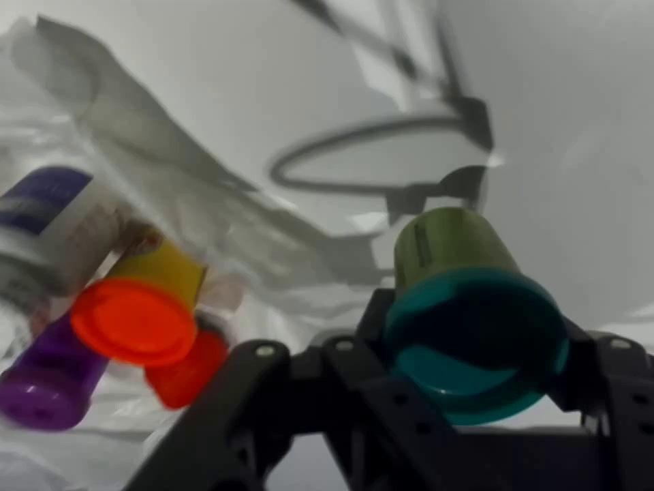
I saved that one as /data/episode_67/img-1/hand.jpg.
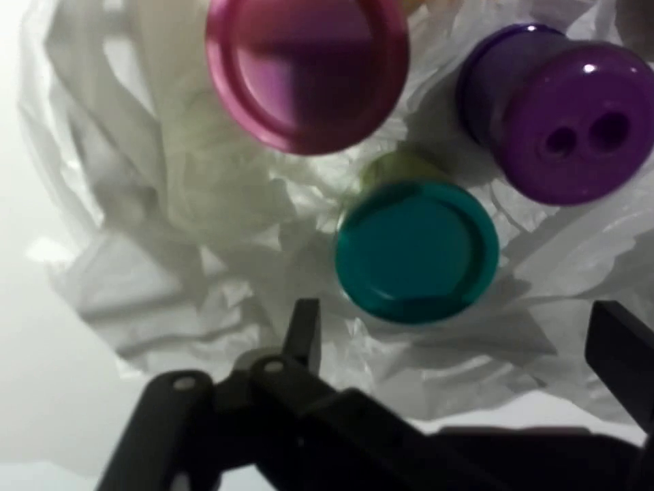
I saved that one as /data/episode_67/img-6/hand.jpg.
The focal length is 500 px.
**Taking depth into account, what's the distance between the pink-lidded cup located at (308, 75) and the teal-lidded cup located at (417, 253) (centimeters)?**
6.8 cm

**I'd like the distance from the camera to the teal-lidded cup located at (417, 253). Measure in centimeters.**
16.4 cm

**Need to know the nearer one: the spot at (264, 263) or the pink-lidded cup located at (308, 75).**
the pink-lidded cup located at (308, 75)

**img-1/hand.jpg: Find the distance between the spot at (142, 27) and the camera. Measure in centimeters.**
19.9 cm

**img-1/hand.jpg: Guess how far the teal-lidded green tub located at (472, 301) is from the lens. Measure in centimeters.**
12.8 cm

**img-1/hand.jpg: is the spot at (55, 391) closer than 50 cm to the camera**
yes

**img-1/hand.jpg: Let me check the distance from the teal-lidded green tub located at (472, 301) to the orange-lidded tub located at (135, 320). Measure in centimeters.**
14.4 cm

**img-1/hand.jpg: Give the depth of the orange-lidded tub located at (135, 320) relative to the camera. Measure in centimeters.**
21.2 cm

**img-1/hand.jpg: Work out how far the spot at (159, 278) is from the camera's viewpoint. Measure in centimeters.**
21.2 cm

